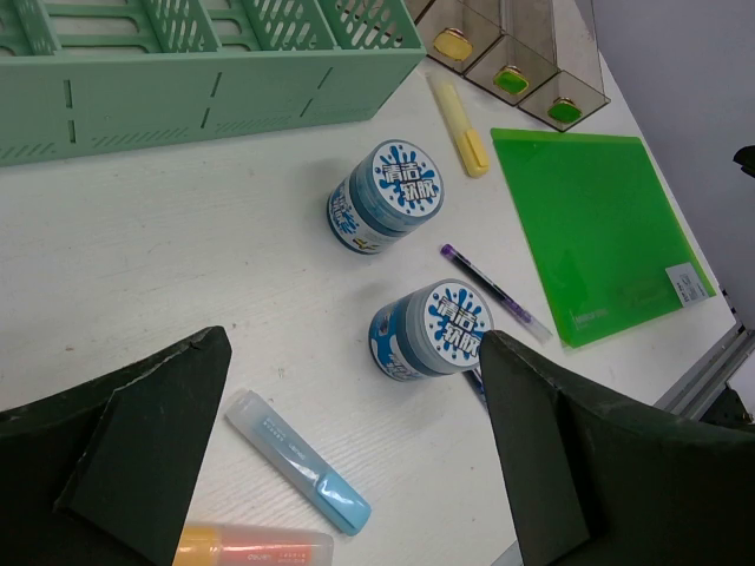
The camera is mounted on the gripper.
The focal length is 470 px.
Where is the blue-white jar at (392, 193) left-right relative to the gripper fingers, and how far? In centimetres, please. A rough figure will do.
Right: 2 cm

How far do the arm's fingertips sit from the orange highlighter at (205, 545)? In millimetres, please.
184 mm

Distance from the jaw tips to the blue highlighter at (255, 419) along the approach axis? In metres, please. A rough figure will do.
0.04 m

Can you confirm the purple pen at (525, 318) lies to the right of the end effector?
Yes

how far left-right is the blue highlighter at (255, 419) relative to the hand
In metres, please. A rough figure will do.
Left: 0.07 m

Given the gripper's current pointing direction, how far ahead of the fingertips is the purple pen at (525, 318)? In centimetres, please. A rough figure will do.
18 cm

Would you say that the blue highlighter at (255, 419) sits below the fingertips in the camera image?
Yes

